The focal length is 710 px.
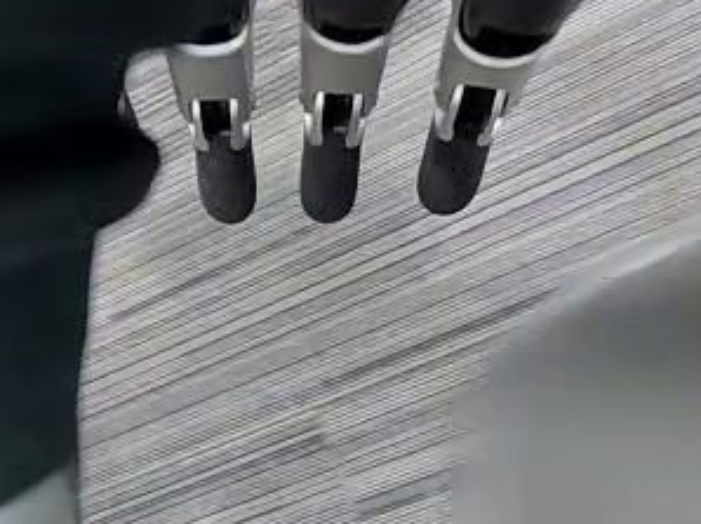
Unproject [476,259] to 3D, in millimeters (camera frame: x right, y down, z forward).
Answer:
(101, 0, 597)

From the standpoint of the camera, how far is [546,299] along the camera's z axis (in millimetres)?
574

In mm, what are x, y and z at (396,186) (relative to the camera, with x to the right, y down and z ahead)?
(38, -62, 630)

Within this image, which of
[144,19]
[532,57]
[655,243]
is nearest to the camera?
[144,19]

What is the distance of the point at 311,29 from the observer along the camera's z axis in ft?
0.487

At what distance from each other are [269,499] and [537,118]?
37.7 cm

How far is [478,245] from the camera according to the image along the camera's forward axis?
599 millimetres

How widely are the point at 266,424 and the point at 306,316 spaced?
10.1 centimetres

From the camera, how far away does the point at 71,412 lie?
7.5 centimetres

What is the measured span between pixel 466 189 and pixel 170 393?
506mm

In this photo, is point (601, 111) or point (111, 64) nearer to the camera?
point (111, 64)

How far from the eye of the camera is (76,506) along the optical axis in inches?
3.11

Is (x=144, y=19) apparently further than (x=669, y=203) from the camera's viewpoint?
No

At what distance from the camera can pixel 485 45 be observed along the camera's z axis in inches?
5.12

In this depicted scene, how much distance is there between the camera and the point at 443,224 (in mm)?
611

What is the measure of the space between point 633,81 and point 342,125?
475mm

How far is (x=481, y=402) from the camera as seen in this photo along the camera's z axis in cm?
56.1

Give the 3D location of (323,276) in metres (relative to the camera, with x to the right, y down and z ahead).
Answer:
(-0.024, 0.013, 0.628)

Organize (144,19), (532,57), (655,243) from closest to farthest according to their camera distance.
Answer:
1. (144,19)
2. (532,57)
3. (655,243)

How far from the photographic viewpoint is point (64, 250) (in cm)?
6.4

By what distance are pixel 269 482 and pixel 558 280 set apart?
28.5cm

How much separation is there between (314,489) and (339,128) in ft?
1.476

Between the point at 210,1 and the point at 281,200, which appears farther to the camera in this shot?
the point at 281,200
